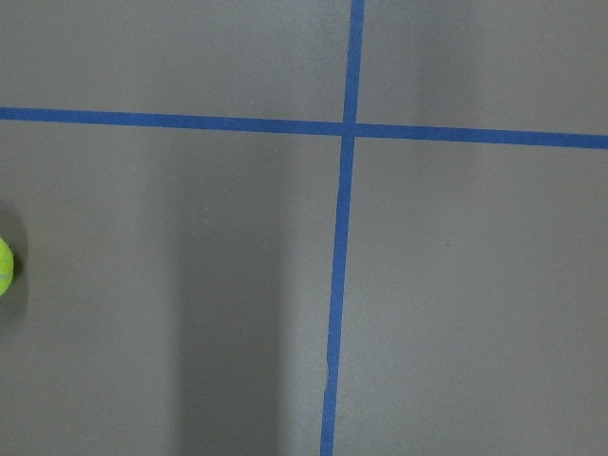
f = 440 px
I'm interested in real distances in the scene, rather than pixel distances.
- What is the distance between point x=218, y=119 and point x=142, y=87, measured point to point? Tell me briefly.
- I'd say 6.7 cm.
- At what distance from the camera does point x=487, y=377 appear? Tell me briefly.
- Point x=487, y=377 sits about 33.9 cm away.
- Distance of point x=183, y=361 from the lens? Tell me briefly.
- Depth: 35.6 cm.
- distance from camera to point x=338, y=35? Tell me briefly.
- It's about 33.4 cm away.
